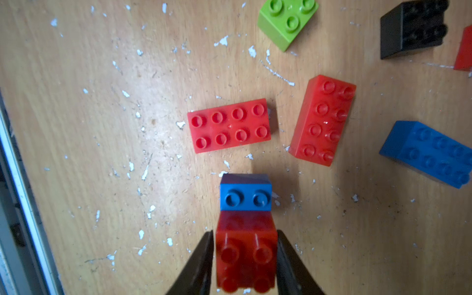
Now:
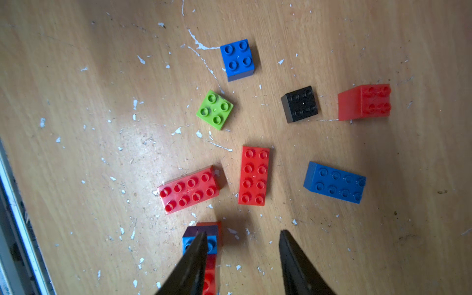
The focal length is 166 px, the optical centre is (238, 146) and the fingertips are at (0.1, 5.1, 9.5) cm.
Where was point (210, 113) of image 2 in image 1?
[283, 11]
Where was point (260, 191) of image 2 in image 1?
[330, 145]
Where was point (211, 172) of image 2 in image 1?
[265, 105]
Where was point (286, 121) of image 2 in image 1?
[379, 55]
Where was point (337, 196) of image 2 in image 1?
[432, 173]
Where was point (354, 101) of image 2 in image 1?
out of view
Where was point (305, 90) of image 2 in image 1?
[437, 1]
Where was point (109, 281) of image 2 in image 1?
[109, 225]
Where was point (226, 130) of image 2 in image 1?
[291, 53]
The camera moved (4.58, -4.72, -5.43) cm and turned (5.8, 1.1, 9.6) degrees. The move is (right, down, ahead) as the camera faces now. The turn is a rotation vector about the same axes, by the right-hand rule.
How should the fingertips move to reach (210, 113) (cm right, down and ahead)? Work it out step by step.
Match in image 1: (283, 11)
Lens distortion: small
With the camera's turn undone = (283, 11) rotated by (-5.8, -1.1, -9.6) degrees = (256, 32)
Parallax in y = 32 − 113 = -81 px
Pixels from centre = 32 − 146 = -114 px
Depth = (focal length × move down − pixels from centre × move ahead) ÷ parallax = (166 × (-4.72) − (-114) × (-5.43)) ÷ (-81) = (-783.52 − 619.02) ÷ (-81) = -1402.54 ÷ (-81) = 17.3 cm
Right of the camera ≈ -2.9 cm
Down from the camera ≈ -3.2 cm
Offset = (right, down, depth) − fingertips = (-2.9, -3.2, 17.3) − (0.1, 5.1, 9.5) = (-3.0, -8.3, 7.8) cm
Between the fingers? no
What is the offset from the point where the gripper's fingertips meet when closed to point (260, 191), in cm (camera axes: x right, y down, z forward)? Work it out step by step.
Match in image 1: (330, 145)
Lens distortion: small
With the camera's turn undone = (330, 145) rotated by (-5.8, -1.1, -9.6) degrees = (326, 147)
Parallax in x = 326 − 260 = 66 px
Pixels from centre = 326 − 238 = 88 px
Depth = (focal length × move right − pixels from centre × move ahead) ÷ parallax = (166 × 4.58 − 88 × (-5.43)) ÷ 66 = (760.28 − (-477.84)) ÷ 66 = 1238.12 ÷ 66 = 18.8 cm
Right of the camera ≈ 2.5 cm
Down from the camera ≈ 4.8 cm
Offset = (right, down, depth) − fingertips = (2.5, 4.8, 18.8) − (0.1, 5.1, 9.5) = (2.4, -0.3, 9.3) cm
Between the fingers? no
